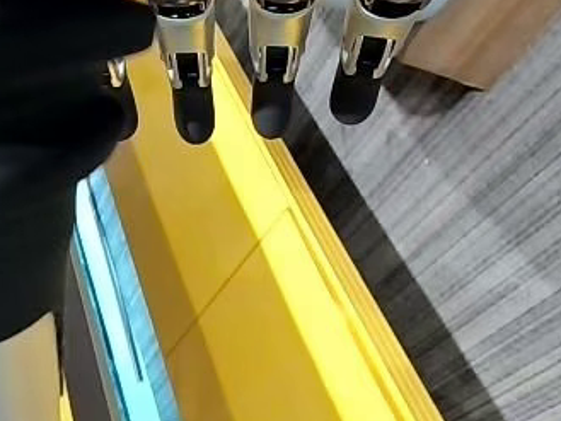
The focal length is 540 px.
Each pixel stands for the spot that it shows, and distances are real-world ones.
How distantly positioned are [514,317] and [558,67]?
260 millimetres

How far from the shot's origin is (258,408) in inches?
26.59

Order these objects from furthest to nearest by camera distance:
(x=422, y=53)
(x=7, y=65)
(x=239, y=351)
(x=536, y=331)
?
(x=239, y=351)
(x=536, y=331)
(x=422, y=53)
(x=7, y=65)

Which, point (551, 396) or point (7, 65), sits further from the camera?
point (551, 396)

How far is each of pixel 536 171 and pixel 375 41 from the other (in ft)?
1.586

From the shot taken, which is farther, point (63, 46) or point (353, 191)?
point (353, 191)

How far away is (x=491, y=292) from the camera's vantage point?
609 mm

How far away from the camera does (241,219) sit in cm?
70.4

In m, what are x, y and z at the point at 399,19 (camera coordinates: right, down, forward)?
(0.030, -0.048, 0.138)

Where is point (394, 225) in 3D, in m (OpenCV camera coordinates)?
(0.149, 0.020, 0.713)

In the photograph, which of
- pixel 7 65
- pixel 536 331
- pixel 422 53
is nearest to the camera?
pixel 7 65

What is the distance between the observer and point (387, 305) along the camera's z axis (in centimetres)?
72.9

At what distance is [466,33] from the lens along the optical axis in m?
0.513

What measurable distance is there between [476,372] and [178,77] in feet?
1.883

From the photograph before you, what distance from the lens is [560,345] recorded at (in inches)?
21.79

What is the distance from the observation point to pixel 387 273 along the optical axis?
2.385 ft

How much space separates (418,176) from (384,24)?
56.2cm

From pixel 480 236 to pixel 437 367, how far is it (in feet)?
0.574

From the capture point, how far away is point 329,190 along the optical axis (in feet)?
2.653

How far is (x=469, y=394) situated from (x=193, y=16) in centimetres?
60.7

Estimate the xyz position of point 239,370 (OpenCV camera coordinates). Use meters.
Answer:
(-0.056, 0.215, 0.711)

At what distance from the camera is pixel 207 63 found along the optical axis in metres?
0.166
